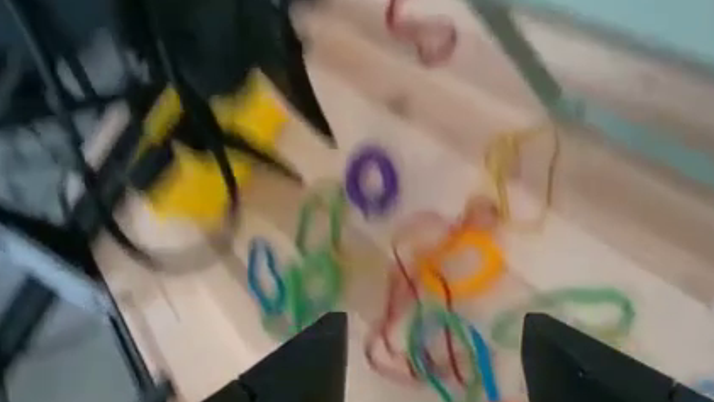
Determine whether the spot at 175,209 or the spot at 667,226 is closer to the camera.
the spot at 667,226

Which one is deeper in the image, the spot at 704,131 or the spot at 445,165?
the spot at 445,165

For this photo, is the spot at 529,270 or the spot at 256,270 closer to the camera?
the spot at 529,270

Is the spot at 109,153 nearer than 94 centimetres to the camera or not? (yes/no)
yes

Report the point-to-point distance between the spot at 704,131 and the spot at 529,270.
about 12.2 centimetres

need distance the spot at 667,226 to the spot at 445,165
about 15.4 centimetres

